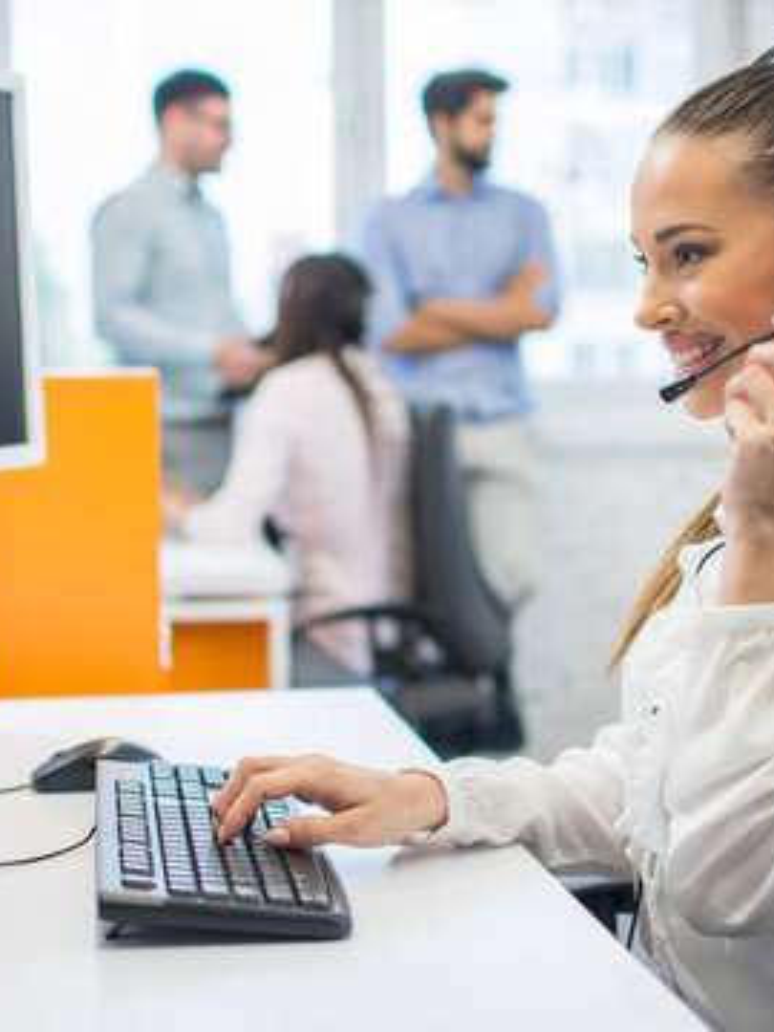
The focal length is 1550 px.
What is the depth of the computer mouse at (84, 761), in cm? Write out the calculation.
Edges: (30, 788), (141, 744)
True size ≈ 9.2 cm
Size in pixels = √((141 - 30)² + (788 - 744)²) = 119 px
Distance = focal length · true size / size in pixels = 1550 · 9.2 / 119 = 119.8 cm
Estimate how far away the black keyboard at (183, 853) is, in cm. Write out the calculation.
Edges: (95, 895), (347, 895)
True size ≈ 14.5 cm
Size in pixels = 347 - 95 = 252 px
Distance = focal length · true size / size in pixels = 1550 · 14.5 / 252 = 89.2 cm
